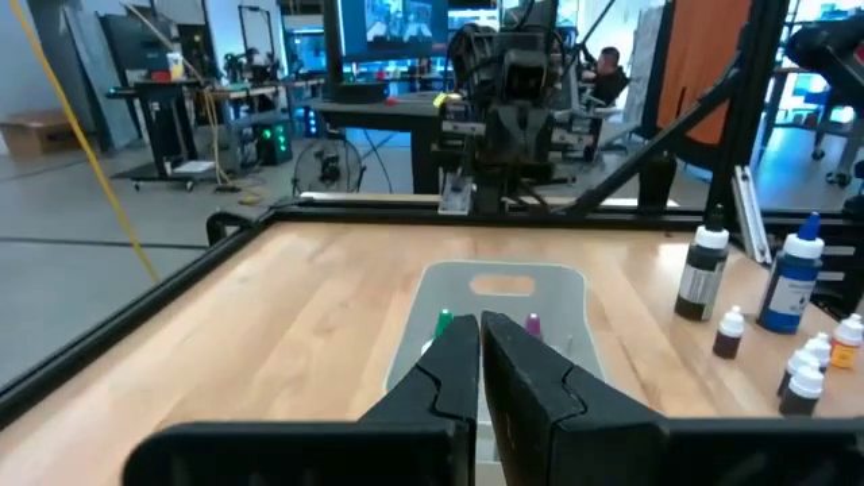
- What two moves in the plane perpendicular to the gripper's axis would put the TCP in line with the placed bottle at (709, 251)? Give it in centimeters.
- Right 25.9 centimeters, down 9.5 centimeters.
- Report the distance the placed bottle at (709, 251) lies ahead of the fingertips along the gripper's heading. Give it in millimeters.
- 305 millimeters.
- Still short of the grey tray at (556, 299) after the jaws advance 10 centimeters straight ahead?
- Yes.
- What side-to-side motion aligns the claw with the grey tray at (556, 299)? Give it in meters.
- Right 0.098 meters.
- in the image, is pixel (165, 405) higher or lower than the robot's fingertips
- Lower.
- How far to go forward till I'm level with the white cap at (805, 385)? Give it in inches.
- 6.7 inches.
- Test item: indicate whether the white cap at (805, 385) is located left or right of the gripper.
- Right.
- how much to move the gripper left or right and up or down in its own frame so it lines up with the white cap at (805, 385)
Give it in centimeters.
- Right 26.2 centimeters, down 14.9 centimeters.
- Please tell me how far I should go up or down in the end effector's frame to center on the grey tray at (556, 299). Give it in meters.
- Down 0.123 meters.
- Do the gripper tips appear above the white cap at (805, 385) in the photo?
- Yes.
